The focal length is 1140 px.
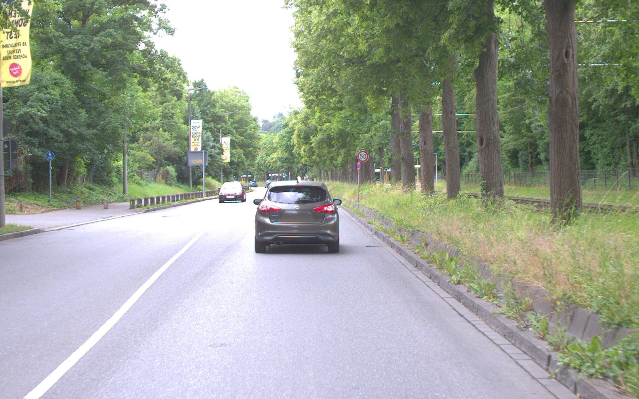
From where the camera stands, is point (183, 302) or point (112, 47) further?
point (112, 47)

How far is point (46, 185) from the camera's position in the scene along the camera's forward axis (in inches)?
2329

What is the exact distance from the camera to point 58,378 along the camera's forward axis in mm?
8934

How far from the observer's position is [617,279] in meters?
9.65

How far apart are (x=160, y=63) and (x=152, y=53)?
3.94 ft

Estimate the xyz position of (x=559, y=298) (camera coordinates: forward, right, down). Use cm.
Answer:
(1076, 229, 96)

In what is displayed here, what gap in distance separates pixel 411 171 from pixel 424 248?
128 feet

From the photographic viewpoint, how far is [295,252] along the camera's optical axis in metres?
24.1

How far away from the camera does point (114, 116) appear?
199 feet

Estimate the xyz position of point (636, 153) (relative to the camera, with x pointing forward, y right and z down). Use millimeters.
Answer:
(67586, 18910, -2451)

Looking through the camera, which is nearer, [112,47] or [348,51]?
[348,51]

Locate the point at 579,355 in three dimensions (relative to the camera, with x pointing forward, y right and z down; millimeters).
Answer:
(8585, 1973, 1195)

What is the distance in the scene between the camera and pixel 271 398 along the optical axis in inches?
316

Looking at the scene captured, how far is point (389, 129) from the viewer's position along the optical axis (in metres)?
68.3

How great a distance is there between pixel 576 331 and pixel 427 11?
67.3 feet

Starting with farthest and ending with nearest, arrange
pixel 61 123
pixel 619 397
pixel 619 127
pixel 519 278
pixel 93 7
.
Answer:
pixel 619 127
pixel 93 7
pixel 61 123
pixel 519 278
pixel 619 397

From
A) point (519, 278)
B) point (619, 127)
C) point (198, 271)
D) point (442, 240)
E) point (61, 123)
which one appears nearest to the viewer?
point (519, 278)

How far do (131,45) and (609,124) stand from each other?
30330 mm

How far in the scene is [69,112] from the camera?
59.6m

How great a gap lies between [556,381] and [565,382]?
0.16 m

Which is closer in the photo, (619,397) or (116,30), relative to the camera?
(619,397)

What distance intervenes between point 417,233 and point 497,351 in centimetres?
1624

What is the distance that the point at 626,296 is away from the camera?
920cm
